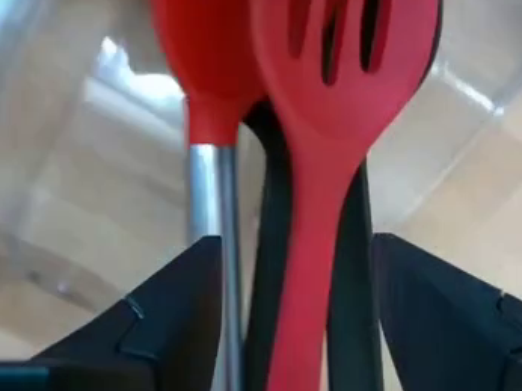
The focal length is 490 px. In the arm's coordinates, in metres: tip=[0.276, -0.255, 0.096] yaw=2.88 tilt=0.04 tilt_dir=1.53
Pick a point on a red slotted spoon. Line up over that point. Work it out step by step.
Red slotted spoon: at (331, 12)
Spot straight below the gripper: (295, 194)
Gap right in the image: about 0.011 m
Gap up in the image: about 0.047 m
Image right, in the arm's axes = (cos(yaw), sin(yaw)) = (cos(2.88), sin(2.88)) = (-0.966, 0.259)
Image up, in the arm's axes = (-sin(yaw), cos(yaw)) = (-0.259, -0.966)
Move = gap right * image right + gap up * image up = 0.011 * (-0.966, 0.259) + 0.047 * (-0.259, -0.966) = (-0.023, -0.043) m
Goal = tip + move = (0.276, -0.255) + (-0.023, -0.043) = (0.253, -0.298) m
Length of the move = sqrt((-0.023)^2 + (-0.043)^2) = 0.049 m
Lined up to begin with (within 0.02 m)? 0.049 >= 0.02, so no
